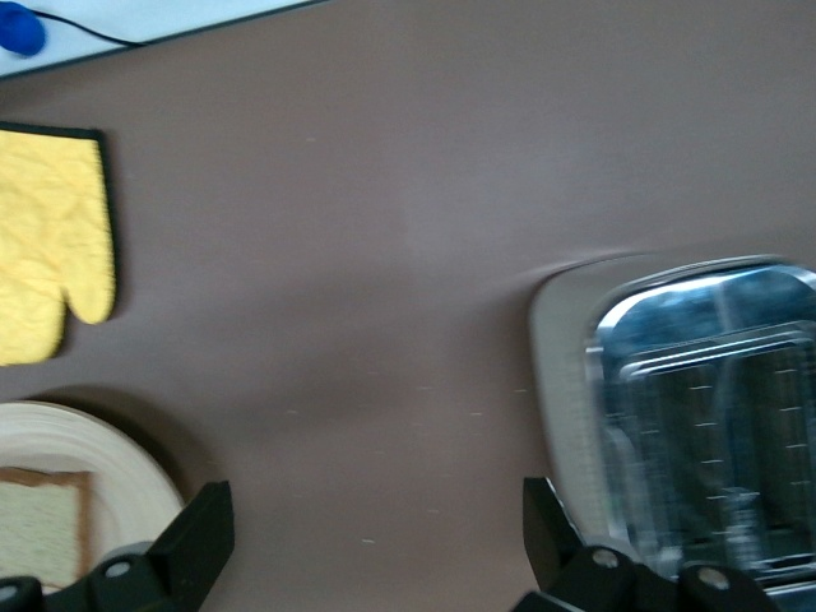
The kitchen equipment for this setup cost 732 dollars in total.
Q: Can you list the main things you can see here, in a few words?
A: Toaster, yellow oven mitt, plate, bread slice, black gripper fingers, blue object
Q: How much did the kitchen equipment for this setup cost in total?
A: The kitchen equipment cost 732 dollars in total.
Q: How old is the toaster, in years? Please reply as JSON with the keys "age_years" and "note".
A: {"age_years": null, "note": "The toaster's age can't be told from the photo."}
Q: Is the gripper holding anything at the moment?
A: No, there is nothing held between the gripper's fingers.
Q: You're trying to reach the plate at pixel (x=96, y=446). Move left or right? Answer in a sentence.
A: To center on the plate at pixel (x=96, y=446), the arm must translate left.
